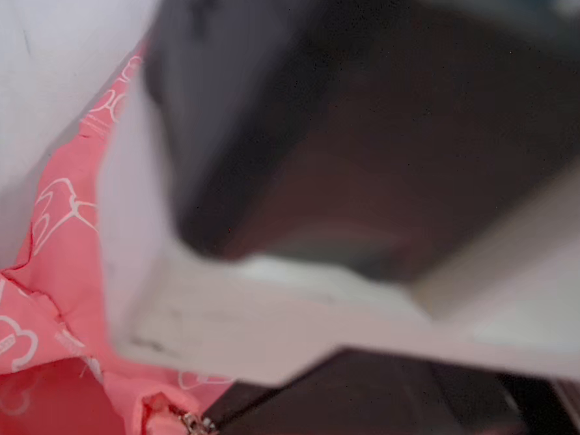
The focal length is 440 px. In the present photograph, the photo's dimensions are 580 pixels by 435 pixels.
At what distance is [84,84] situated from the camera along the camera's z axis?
0.303 meters

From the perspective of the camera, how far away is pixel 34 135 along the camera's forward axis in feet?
0.862

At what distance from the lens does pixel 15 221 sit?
225mm

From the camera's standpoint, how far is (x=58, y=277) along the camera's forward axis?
0.161 meters

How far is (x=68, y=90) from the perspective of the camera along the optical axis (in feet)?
0.965

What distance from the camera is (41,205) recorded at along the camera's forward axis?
0.177m

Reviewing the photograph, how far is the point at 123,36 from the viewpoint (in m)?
0.344

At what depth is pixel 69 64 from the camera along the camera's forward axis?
1.013 ft

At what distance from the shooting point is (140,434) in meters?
0.108
